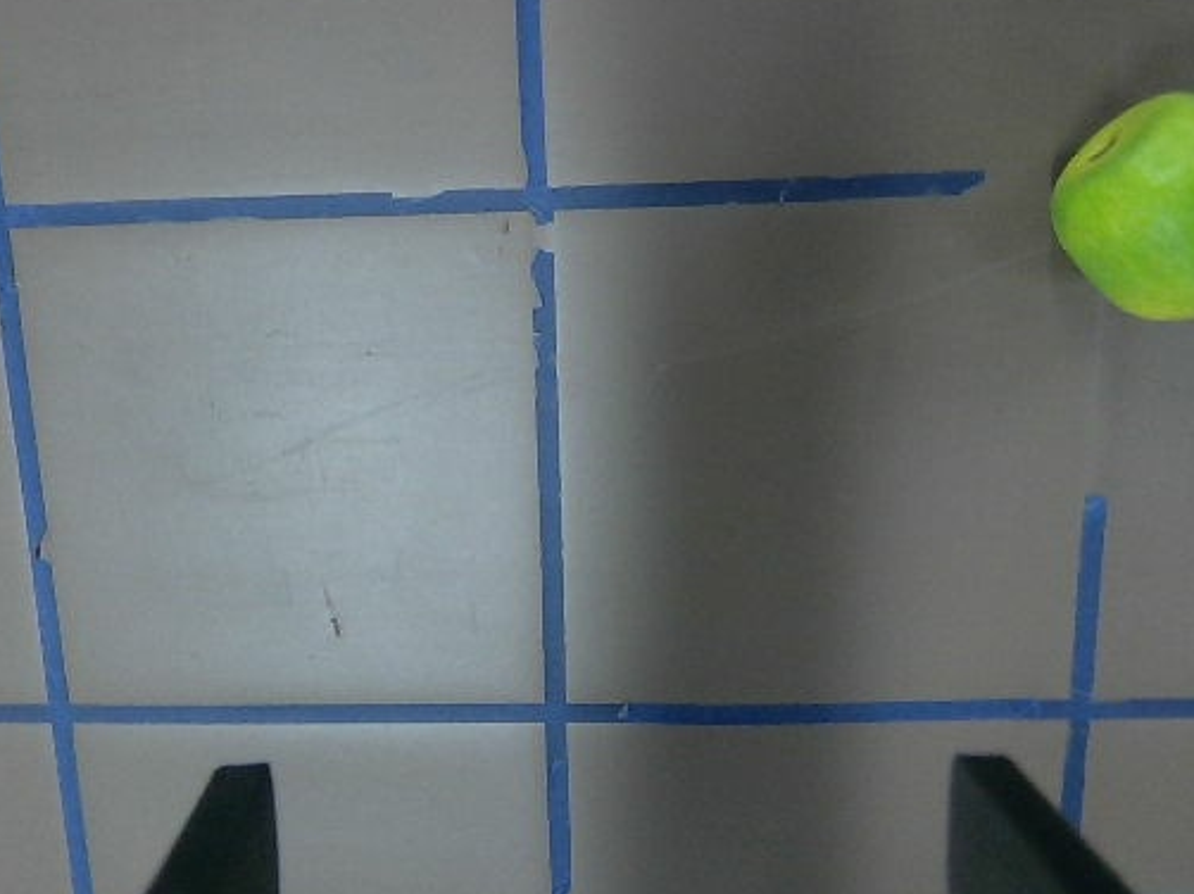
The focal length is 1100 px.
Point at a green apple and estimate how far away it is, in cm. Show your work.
Location: (1166, 193)
Endpoints: (1163, 96), (1163, 319)
Size in pixels = 319 - 96 = 223 px
Real size ≈ 8.2 cm
Depth = focal length × real size / size in pixels = 1100 × 8.2 / 223 = 40.4 cm
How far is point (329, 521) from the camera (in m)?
0.503
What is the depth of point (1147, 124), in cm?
39.9
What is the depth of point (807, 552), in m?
0.493
